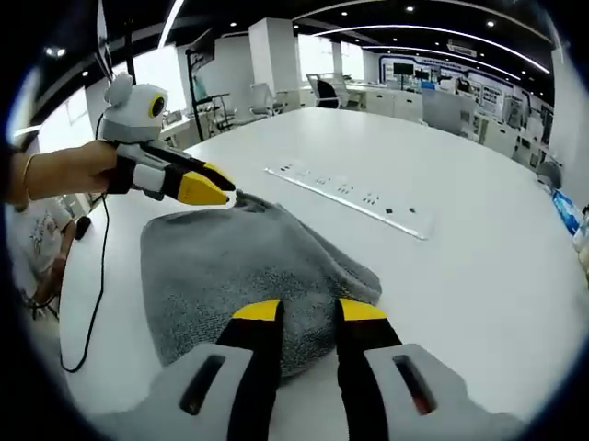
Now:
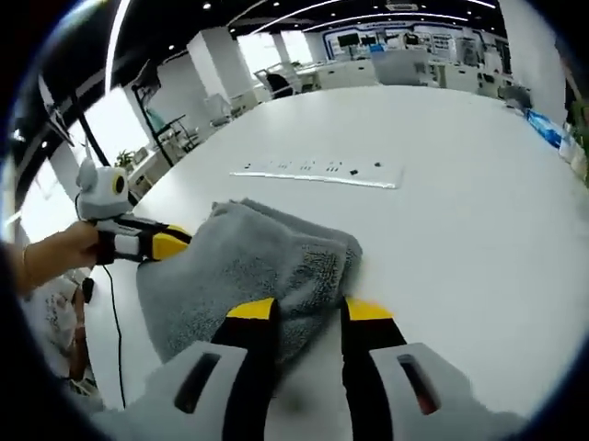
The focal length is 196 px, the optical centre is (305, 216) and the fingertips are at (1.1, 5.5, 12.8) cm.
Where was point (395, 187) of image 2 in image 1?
[423, 239]
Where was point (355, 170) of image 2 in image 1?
[390, 209]
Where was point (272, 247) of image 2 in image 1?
[304, 265]
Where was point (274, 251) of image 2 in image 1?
[306, 270]
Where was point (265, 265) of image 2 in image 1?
[297, 283]
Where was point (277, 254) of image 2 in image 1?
[309, 275]
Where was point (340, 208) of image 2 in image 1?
[369, 244]
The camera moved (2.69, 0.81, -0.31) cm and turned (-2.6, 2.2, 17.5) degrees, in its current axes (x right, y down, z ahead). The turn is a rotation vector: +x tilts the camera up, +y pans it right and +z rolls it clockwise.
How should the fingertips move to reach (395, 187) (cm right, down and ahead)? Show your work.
In image 1: (423, 239)
Lens distortion: too large to triangulate
Depth by eye ≈ 20.0 cm
Right of the camera ≈ 10.0 cm
Down from the camera ≈ -3.2 cm
Offset = (right, down, depth) - fingertips = (10.0, -3.2, 20.0) - (1.1, 5.5, 12.8) = (8.9, -8.7, 7.2) cm
Between the fingers? no
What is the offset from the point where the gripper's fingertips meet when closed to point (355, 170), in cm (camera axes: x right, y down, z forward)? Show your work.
In image 1: (390, 209)
Lens distortion: too large to triangulate
Depth by eye ≈ 24.1 cm
Right of the camera ≈ 6.5 cm
Down from the camera ≈ -5.9 cm
Offset = (right, down, depth) - fingertips = (6.5, -5.9, 24.1) - (1.1, 5.5, 12.8) = (5.4, -11.4, 11.3) cm
Between the fingers? no
